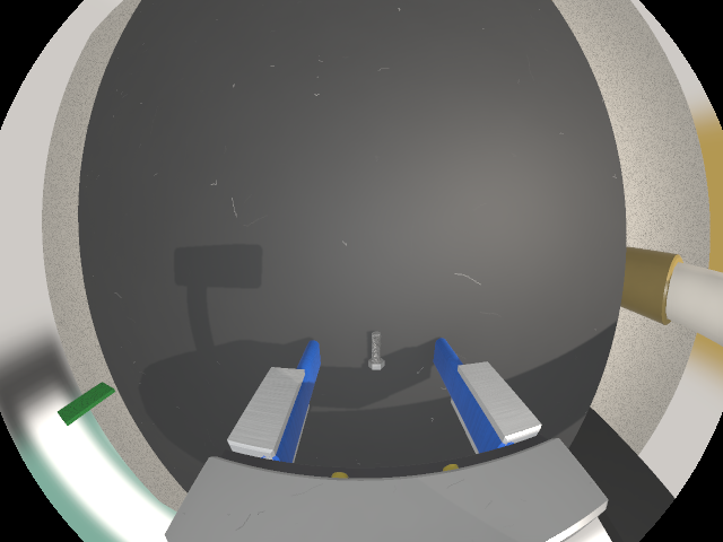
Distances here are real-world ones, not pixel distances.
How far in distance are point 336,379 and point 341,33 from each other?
0.852 ft

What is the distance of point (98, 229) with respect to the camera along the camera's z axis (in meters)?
0.16

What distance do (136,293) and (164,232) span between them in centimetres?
8.1

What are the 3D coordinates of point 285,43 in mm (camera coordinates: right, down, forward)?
(-59, -176, 121)

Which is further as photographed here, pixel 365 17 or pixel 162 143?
pixel 162 143

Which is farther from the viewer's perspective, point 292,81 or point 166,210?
point 166,210

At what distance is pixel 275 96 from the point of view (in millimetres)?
130

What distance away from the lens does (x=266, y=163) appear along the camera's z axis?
0.14 metres

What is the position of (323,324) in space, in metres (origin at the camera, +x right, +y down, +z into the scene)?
(-0.025, 0.035, 0.153)

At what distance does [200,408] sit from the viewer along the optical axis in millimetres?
179

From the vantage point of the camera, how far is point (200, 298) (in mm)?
157

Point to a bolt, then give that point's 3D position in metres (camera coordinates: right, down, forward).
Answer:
(375, 358), at (0.009, 0.056, 0.148)

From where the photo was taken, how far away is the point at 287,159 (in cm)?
13.7

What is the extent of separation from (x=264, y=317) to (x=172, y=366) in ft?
0.45

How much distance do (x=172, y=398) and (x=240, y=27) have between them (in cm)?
37.9

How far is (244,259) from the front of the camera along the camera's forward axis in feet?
0.49

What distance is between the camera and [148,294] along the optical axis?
0.16 metres
